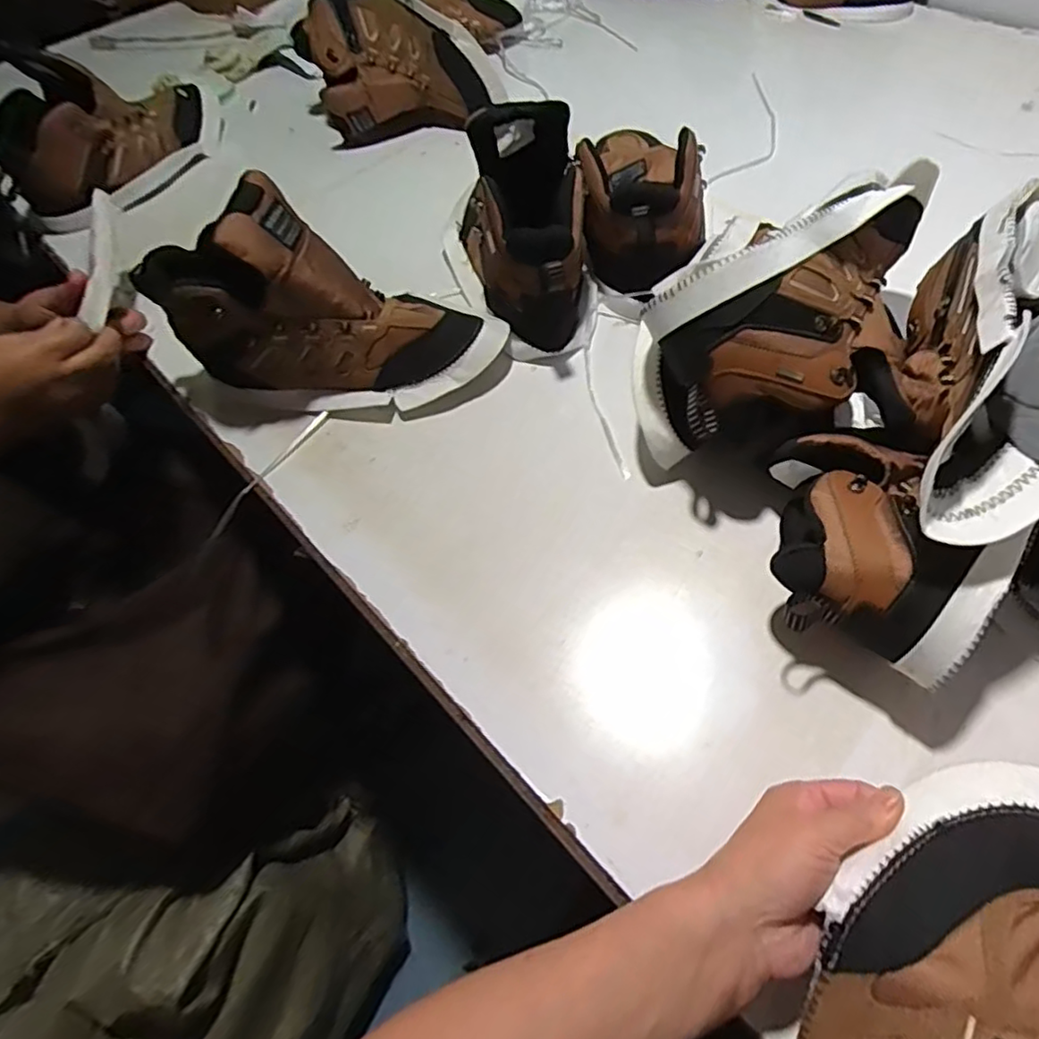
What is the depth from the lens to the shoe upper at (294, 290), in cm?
55.7
